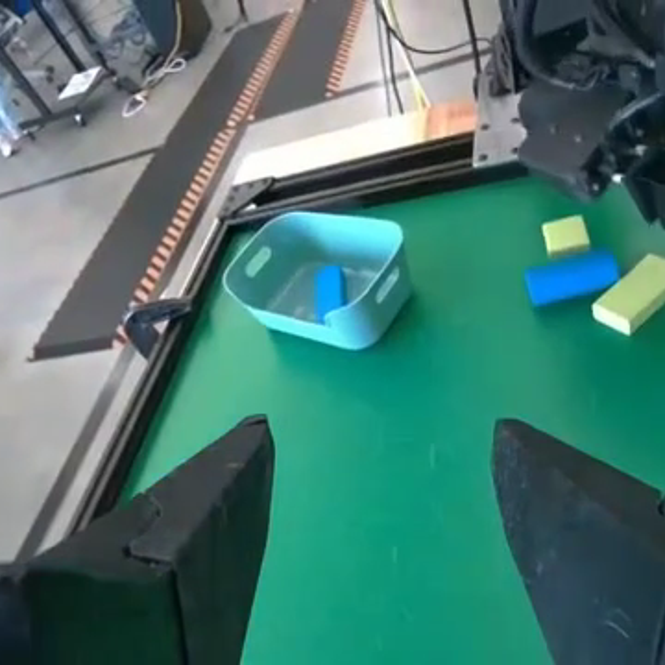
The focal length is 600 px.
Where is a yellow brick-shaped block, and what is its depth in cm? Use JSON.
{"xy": [647, 287], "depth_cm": 41.4}
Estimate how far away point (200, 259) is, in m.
0.67
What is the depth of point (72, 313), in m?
2.64
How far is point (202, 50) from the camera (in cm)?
445.5
